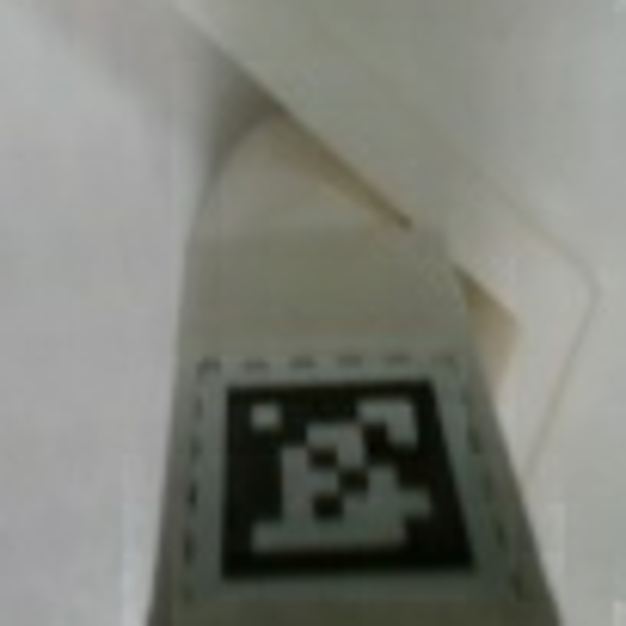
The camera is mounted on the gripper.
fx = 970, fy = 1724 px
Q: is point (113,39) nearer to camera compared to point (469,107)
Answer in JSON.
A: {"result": false}
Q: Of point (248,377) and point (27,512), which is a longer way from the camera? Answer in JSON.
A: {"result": "point (27,512)"}
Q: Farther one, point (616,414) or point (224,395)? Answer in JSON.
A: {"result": "point (616,414)"}
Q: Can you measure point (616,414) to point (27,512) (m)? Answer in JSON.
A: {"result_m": 0.086}
